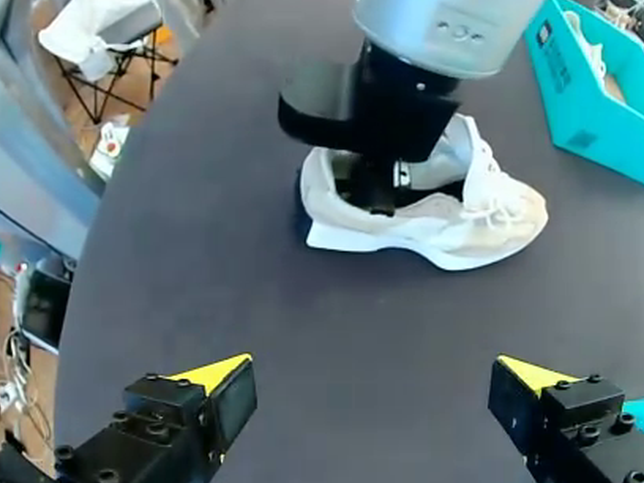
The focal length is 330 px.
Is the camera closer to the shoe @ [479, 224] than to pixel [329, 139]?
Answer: No.
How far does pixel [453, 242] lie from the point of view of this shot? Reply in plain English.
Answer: From the viewpoint of this photo, pixel [453, 242] is 314 millimetres away.
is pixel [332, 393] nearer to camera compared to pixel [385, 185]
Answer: No.
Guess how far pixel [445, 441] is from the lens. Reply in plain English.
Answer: The range from the camera to pixel [445, 441] is 289 millimetres.
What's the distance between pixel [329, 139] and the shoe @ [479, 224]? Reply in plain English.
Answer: A straight line from pixel [329, 139] to the shoe @ [479, 224] would be 181 millimetres long.
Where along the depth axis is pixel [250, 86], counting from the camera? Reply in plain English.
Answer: Pixel [250, 86] is at a depth of 454 millimetres.
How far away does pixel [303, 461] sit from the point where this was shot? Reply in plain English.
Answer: From where the picture was taken, pixel [303, 461] is about 285 millimetres away.
